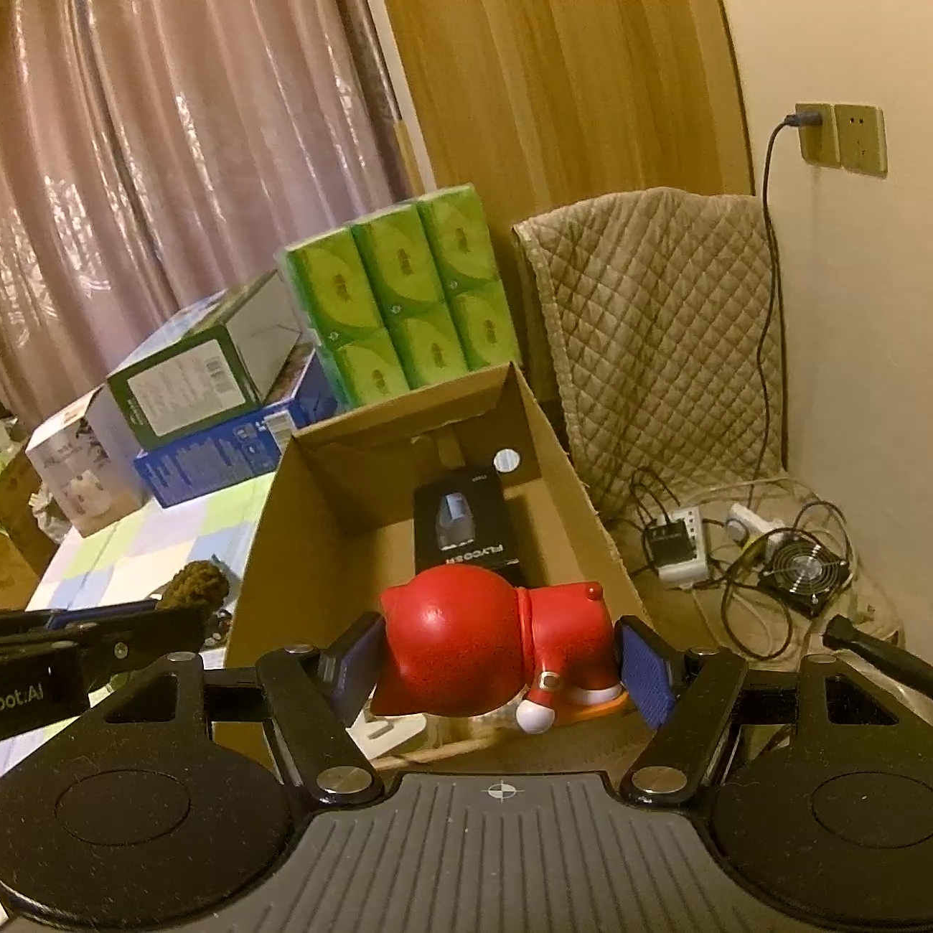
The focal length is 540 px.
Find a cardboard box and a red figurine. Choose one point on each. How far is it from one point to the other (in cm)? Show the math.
Cardboard box: at (81, 451), depth ≈ 62.2 cm
Red figurine: at (468, 639), depth ≈ 12.1 cm
Difference in the image plane ≈ 62.5 cm
Depth difference = 62.2 - 12.1 = 50.1 cm
Total distance = √(difference in the image plane² + depth difference²) = √(62.5² + 50.1²) = 80.1 cm
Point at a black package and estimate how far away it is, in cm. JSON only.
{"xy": [460, 509], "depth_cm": 44.9}
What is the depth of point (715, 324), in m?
0.77
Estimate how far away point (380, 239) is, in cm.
56.8
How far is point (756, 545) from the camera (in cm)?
75.2
